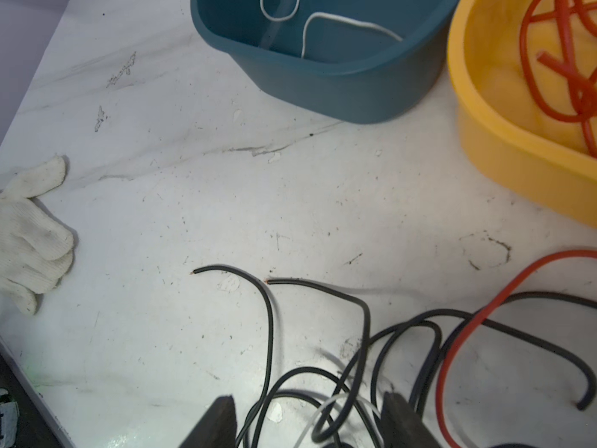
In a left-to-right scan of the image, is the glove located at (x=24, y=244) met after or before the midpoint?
Before
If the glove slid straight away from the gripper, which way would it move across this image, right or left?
Left
